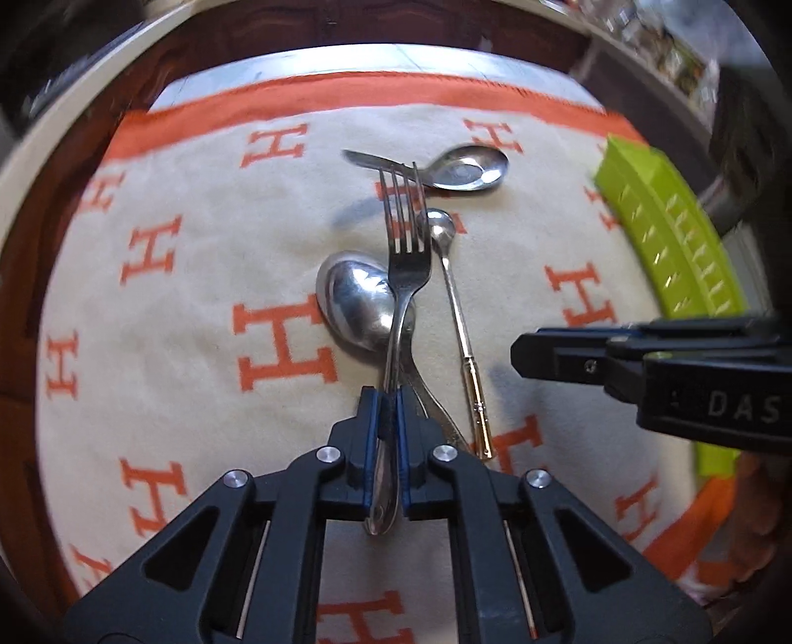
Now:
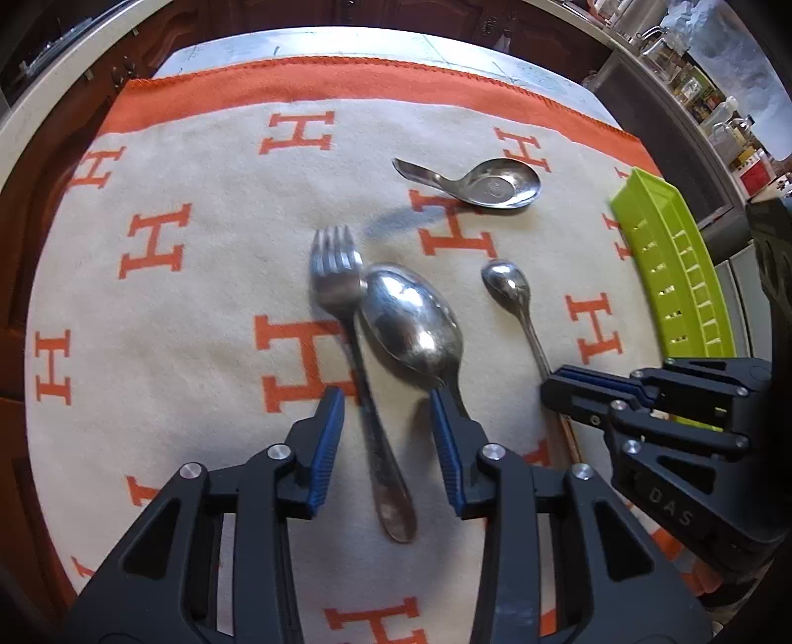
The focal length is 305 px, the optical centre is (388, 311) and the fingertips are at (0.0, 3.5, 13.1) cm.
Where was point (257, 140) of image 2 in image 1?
[239, 156]
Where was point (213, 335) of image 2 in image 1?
[197, 326]
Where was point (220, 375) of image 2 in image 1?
[203, 360]
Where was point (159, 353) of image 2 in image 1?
[153, 345]
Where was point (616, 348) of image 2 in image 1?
[609, 317]
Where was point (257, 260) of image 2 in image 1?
[236, 257]
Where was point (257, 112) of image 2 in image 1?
[239, 132]
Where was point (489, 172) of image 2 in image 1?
[454, 158]
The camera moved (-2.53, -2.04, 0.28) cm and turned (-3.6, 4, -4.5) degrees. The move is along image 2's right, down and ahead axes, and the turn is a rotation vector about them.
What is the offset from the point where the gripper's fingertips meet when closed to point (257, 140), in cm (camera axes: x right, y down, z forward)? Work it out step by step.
In image 1: (239, 156)
Lens distortion: too large to triangulate
Estimated depth ≈ 16.4 cm
Right of the camera ≈ -8.6 cm
Down from the camera ≈ -11.2 cm
Offset = (right, down, depth) - fingertips = (-8.6, -11.2, 16.4) - (0.0, 3.5, 13.1) = (-8.6, -14.7, 3.3) cm
Between the fingers? no
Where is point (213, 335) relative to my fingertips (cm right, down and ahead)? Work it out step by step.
In image 1: (197, 326)
Lens distortion: too large to triangulate
Estimated depth ≈ 12.4 cm
Right of the camera ≈ -8.1 cm
Down from the camera ≈ 1.1 cm
Offset = (right, down, depth) - fingertips = (-8.1, 1.1, 12.4) - (0.0, 3.5, 13.1) = (-8.1, -2.4, -0.7) cm
Between the fingers? no
